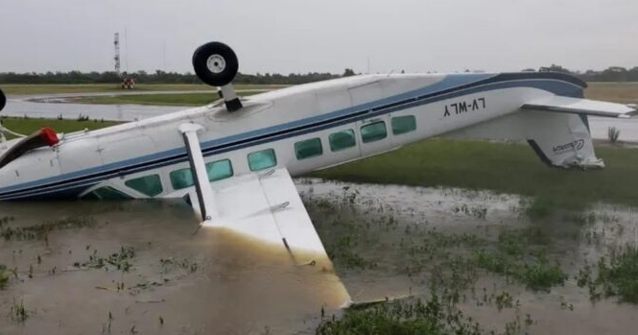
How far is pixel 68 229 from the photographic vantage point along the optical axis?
13.6m

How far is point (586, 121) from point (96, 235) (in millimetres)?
13295

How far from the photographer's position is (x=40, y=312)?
8.94 meters

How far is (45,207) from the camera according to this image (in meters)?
15.7

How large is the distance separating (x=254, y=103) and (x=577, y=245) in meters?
7.87

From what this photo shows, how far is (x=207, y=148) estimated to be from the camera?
50.3 ft

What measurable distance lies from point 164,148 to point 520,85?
9273 mm

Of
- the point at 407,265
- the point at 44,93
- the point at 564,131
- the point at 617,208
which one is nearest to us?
the point at 407,265

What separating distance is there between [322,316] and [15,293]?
459cm

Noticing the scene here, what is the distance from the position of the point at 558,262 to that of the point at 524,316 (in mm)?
2871

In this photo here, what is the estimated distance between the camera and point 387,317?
27.5ft

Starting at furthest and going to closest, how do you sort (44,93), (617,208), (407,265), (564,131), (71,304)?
(44,93) → (564,131) → (617,208) → (407,265) → (71,304)

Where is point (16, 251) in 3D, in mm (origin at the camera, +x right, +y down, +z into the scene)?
(-5473, 1511, 12117)

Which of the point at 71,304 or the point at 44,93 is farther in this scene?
the point at 44,93

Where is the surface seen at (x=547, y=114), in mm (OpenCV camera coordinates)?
(6215, -1437, 18200)

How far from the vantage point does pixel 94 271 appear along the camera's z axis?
10.8 meters

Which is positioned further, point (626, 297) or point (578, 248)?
point (578, 248)

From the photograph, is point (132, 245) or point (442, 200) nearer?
point (132, 245)

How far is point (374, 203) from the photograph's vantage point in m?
16.7

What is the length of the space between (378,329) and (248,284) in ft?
8.29

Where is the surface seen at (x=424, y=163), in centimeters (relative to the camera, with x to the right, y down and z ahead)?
(340, -12, 2157)

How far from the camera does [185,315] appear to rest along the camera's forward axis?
28.7 ft

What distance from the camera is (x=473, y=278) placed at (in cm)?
1036
